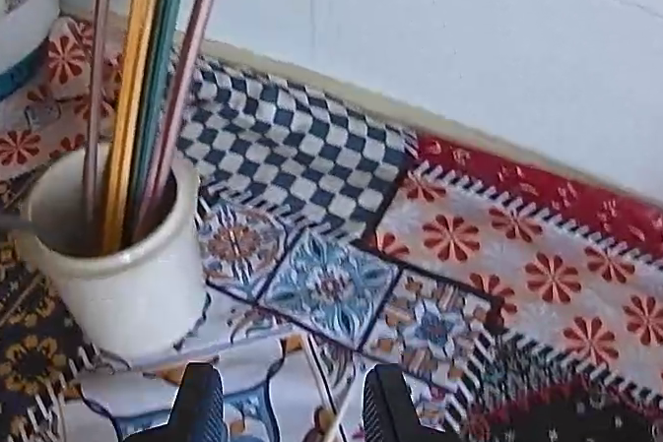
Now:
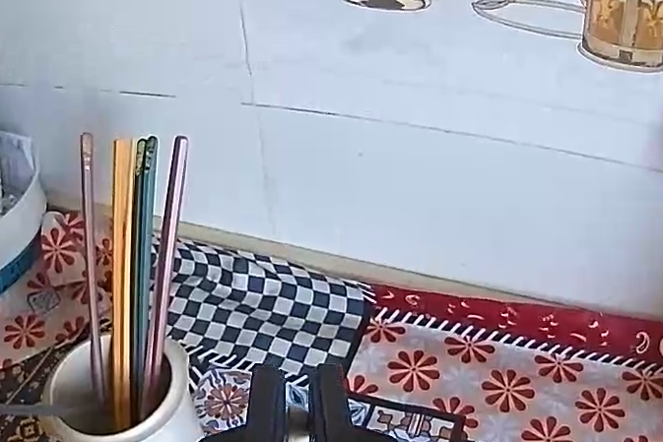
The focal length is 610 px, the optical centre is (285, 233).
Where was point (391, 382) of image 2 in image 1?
[425, 246]
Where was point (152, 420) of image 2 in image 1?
[146, 244]
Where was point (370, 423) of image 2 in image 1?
[397, 289]
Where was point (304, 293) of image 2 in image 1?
[338, 134]
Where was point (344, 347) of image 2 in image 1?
[375, 200]
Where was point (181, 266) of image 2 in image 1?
[201, 89]
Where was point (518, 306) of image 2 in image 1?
[579, 186]
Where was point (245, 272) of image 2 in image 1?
[274, 102]
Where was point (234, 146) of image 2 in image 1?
out of view
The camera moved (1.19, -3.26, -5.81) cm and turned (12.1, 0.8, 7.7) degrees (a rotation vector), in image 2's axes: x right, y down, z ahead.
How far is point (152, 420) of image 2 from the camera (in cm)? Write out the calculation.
Match in image 1: (146, 244)
Lens distortion: too large to triangulate
Estimated depth ~ 32.3 cm
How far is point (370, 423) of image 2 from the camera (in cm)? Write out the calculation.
Match in image 1: (397, 289)
Lens distortion: too large to triangulate
Estimated depth ~ 41.2 cm
